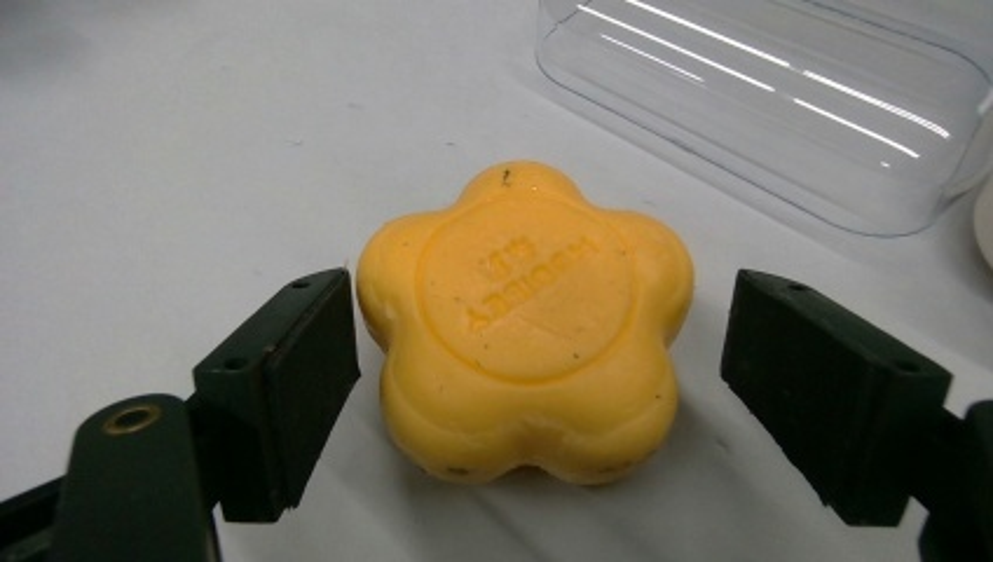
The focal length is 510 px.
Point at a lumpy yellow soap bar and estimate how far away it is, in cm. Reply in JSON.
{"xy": [525, 286], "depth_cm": 8.7}
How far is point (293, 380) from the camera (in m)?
0.07
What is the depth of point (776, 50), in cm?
17.2
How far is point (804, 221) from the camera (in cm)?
13.5
